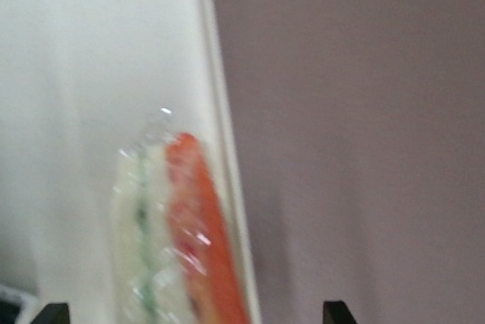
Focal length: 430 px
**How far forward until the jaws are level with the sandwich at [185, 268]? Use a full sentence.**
Along the tool axis, the sandwich at [185, 268] sits beyond the tool tip by 2.1 centimeters.

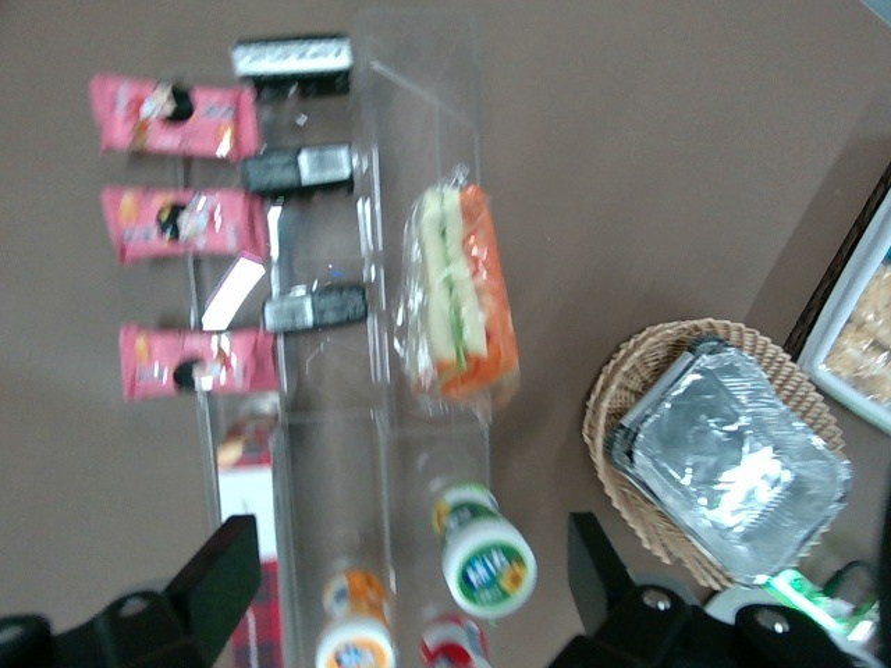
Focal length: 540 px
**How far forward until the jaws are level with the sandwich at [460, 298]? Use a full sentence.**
Along the tool axis, the sandwich at [460, 298] sits beyond the tool tip by 15.9 centimeters.

